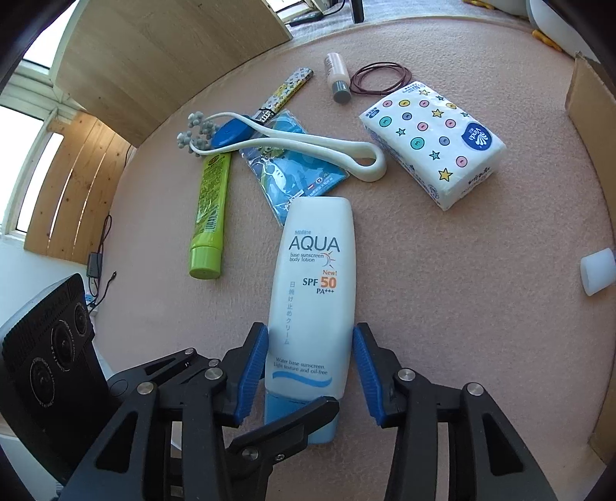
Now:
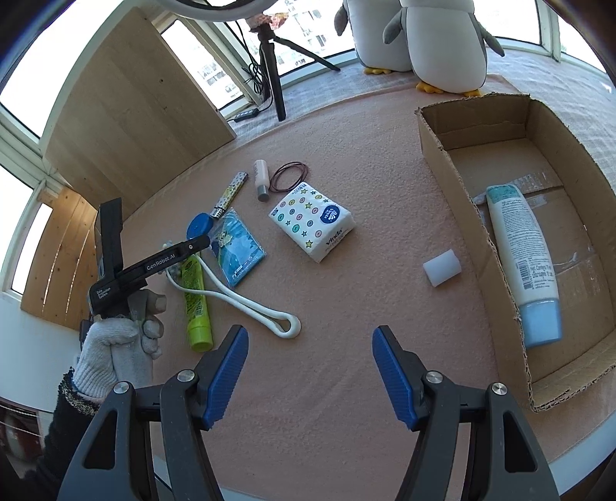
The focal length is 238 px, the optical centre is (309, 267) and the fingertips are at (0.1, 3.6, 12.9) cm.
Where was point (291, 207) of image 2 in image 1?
[405, 109]
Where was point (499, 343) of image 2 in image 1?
out of view
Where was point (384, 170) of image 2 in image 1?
[522, 105]
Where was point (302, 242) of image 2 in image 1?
[429, 168]
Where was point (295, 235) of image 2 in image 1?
[415, 154]
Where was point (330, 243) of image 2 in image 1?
[471, 183]
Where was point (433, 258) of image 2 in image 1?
[592, 253]
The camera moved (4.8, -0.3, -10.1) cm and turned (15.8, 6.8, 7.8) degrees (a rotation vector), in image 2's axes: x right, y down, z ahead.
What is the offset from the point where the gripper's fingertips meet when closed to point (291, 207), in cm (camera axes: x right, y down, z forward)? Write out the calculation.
In image 1: (405, 109)
Lens distortion: too large to triangulate
Depth by eye ~ 23.5 cm
Right of the camera ~ -1.8 cm
Down from the camera ~ -6.1 cm
Offset = (right, down, depth) - fingertips = (-1.8, -6.1, 23.5) - (0.1, 3.6, 12.9) = (-1.9, -9.7, 10.6) cm
Between the fingers? no
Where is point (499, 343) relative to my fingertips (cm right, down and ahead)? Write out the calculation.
In image 1: out of view, so can't triangulate
Depth by eye ~ 12.5 cm
Right of the camera ~ 13.8 cm
Down from the camera ~ 5.5 cm
Offset = (right, down, depth) - fingertips = (13.8, 5.5, 12.5) - (0.1, 3.6, 12.9) = (13.7, 1.9, -0.4) cm
Between the fingers? no
